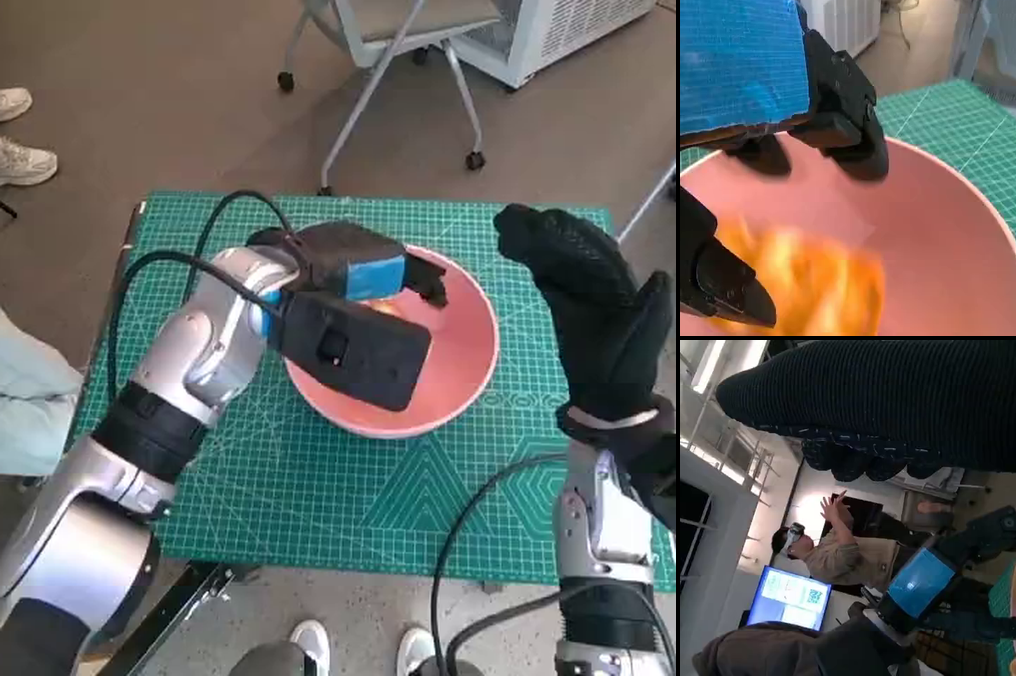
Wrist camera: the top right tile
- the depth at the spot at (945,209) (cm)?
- Looks like 22.0 cm.
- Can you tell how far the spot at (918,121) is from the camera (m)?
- The camera is 0.404 m from the spot at (918,121).
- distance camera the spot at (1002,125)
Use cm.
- Around 39.7 cm.
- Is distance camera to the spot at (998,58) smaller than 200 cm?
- yes
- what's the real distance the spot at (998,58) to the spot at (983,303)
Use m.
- It comes to 0.870 m.
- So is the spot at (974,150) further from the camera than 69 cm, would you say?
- no
